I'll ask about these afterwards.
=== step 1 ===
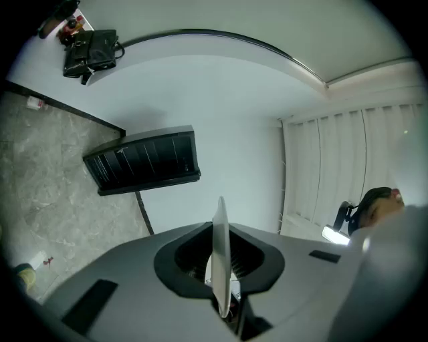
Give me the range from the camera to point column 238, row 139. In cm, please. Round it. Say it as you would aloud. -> one hundred fifty-six centimetres
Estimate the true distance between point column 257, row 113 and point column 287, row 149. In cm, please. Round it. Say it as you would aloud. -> ninety-three centimetres
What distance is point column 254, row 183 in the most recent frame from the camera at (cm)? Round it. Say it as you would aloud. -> one hundred seventy-two centimetres
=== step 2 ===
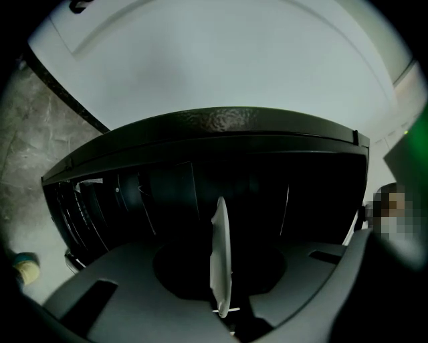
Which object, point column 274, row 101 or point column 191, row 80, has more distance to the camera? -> point column 274, row 101
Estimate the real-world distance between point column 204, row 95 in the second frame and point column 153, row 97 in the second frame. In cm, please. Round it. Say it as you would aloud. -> twenty-two centimetres
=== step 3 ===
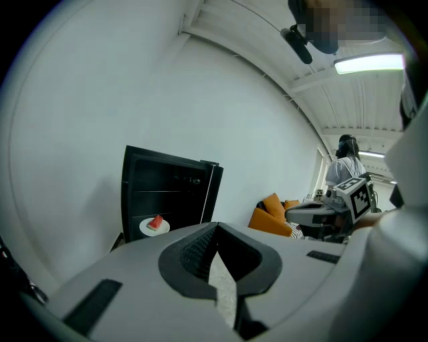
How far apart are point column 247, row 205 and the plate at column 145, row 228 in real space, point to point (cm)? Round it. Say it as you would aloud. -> one hundred thirty-eight centimetres
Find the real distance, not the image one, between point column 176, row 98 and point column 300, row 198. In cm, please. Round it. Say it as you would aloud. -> three hundred thirty-two centimetres
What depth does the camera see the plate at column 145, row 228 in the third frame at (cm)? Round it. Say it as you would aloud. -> thirty-nine centimetres
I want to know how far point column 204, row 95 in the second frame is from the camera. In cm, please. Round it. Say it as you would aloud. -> thirty-eight centimetres
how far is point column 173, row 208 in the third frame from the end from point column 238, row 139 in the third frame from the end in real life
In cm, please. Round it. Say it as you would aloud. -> one hundred fifty-one centimetres
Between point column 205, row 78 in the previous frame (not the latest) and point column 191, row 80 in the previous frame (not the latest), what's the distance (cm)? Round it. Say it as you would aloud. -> five centimetres
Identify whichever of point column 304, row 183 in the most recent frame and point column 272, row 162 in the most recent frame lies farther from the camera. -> point column 304, row 183 in the most recent frame
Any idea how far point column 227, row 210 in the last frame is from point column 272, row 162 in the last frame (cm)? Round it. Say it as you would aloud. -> one hundred four centimetres
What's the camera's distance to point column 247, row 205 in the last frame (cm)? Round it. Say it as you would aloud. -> one hundred forty-seven centimetres
